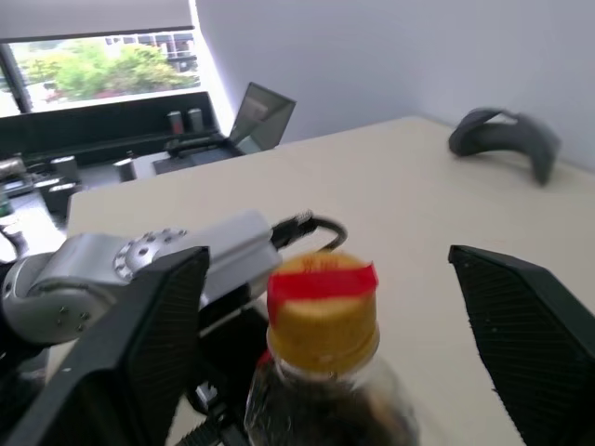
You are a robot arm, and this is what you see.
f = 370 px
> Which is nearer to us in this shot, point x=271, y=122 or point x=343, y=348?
Point x=343, y=348 is closest.
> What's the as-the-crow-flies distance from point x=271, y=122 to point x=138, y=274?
Approximately 40.4 inches.
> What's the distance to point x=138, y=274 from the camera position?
Approximately 3.2 inches.
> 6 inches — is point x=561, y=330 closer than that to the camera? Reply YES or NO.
YES
